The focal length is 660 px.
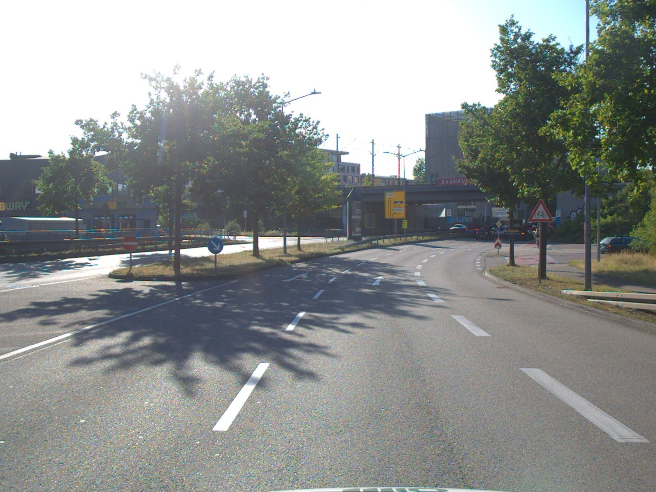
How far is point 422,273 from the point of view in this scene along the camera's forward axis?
29.9 metres

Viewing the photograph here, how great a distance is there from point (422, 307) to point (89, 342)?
26.7 feet

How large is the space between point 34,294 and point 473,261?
1160 inches

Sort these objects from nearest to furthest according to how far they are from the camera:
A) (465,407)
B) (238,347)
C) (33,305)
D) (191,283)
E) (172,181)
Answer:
(465,407), (238,347), (33,305), (191,283), (172,181)

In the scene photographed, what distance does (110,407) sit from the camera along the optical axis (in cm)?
614

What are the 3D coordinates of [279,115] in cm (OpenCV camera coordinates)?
(-259, -659, 3532)

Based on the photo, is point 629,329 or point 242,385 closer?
point 242,385

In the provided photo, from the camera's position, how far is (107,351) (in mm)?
8971

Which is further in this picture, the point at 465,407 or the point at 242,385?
the point at 242,385

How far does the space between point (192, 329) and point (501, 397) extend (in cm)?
605

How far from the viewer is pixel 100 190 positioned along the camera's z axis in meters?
40.1

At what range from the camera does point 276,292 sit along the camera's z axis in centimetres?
1875

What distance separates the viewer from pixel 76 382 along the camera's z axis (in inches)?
284

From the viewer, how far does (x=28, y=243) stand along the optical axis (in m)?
32.8

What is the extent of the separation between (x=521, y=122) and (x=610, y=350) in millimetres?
14980

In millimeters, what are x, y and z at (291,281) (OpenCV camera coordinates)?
(-1266, 1193, 23141)

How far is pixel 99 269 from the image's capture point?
90.4 feet

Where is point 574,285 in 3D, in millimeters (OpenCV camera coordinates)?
(7875, 1209, 20815)

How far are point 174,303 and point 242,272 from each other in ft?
31.2

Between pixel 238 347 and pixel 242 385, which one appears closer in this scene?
pixel 242 385

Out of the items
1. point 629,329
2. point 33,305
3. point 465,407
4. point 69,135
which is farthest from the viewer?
point 69,135

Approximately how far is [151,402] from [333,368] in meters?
2.45

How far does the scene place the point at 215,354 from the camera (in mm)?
8868
